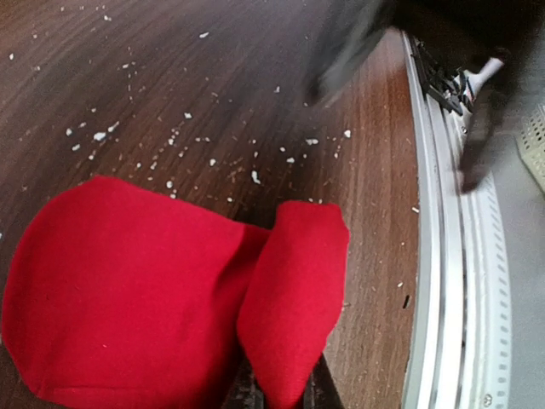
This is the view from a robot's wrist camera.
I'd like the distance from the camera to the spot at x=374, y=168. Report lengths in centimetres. Approx. 17.7 centimetres.
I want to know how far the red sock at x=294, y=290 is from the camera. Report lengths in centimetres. Approx. 8.3 centimetres.
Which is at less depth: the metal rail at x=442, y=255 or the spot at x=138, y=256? The spot at x=138, y=256.
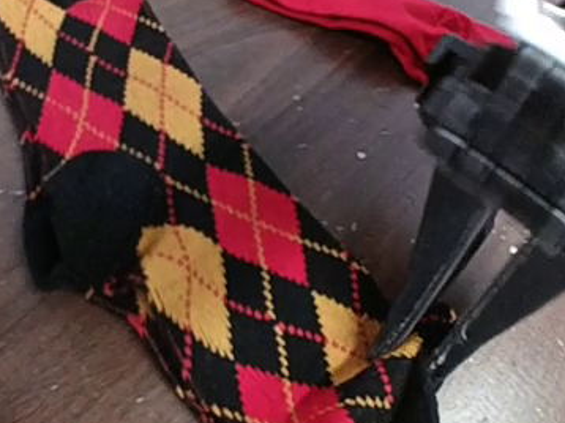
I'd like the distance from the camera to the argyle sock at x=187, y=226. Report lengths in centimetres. Approx. 18.1 centimetres.
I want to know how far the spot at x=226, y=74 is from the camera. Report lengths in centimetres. Approx. 24.1 centimetres.
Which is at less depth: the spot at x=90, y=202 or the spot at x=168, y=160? The spot at x=90, y=202.
